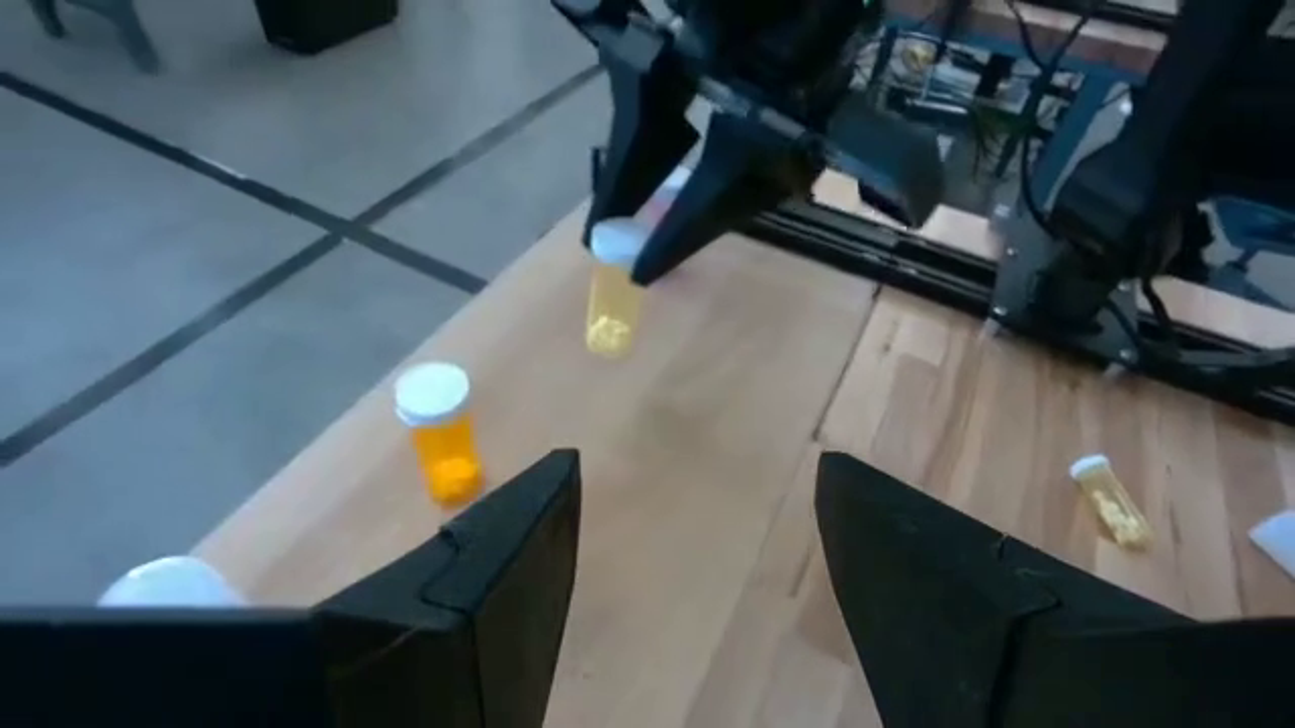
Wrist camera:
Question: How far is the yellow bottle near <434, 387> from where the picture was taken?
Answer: around 240 millimeters

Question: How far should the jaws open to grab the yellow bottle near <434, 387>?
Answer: around 22 millimeters

